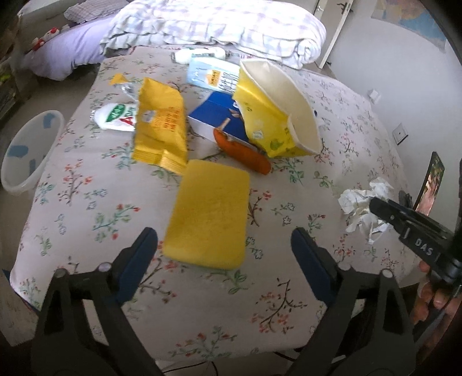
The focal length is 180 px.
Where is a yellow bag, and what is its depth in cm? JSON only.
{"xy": [279, 123], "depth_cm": 18.3}
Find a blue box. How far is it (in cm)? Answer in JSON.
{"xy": [219, 107], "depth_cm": 21.5}
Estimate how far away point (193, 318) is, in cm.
11.2
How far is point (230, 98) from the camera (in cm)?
22.4
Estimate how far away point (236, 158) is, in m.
0.194
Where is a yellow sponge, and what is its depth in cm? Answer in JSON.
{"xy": [206, 231], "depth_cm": 12.4}
